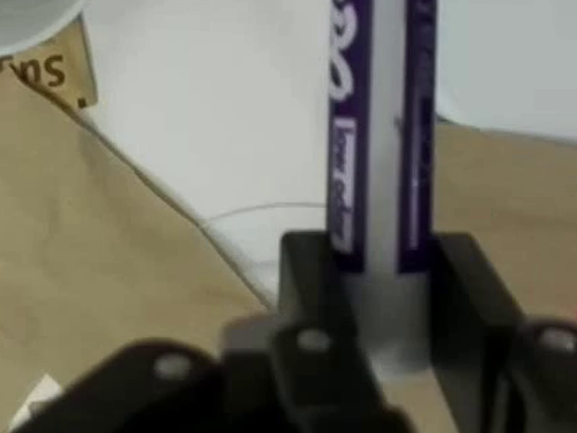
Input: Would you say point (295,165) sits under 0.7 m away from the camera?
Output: yes
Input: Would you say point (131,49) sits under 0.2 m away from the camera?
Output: no
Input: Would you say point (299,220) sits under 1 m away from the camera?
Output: yes
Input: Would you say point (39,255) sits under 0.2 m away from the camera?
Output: no
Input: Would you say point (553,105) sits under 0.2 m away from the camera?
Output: no
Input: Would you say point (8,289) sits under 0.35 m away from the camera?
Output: no
